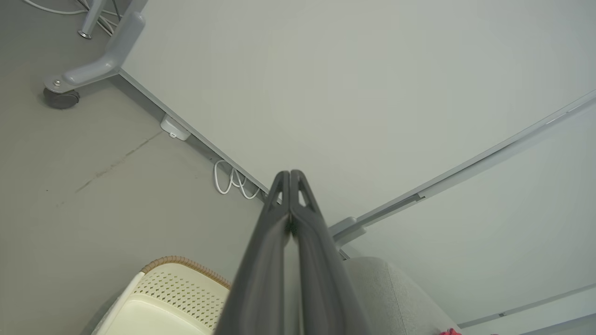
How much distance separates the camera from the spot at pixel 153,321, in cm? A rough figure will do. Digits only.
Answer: 43
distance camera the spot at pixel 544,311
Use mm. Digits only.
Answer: 1122
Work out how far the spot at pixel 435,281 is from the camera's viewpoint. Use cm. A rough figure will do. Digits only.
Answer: 114
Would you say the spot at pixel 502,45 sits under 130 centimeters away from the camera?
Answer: Yes
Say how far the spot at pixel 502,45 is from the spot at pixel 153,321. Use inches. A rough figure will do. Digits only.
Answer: 40
